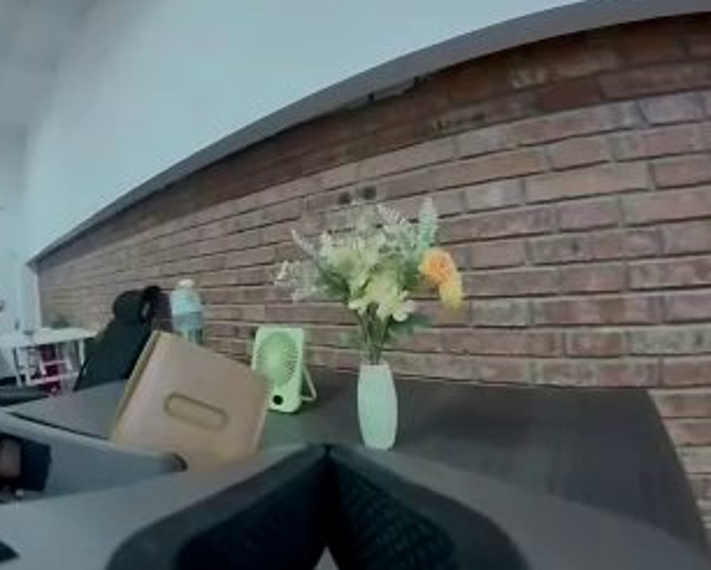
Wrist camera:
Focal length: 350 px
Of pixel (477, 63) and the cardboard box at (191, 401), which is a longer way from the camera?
pixel (477, 63)
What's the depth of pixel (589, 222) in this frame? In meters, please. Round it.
approximately 0.58 meters
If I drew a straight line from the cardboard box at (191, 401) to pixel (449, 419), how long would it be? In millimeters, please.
approximately 481 millimeters
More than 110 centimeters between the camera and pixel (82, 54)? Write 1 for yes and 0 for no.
1
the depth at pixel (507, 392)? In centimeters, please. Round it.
approximately 64 centimeters
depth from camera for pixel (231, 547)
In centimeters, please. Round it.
approximately 6 centimeters
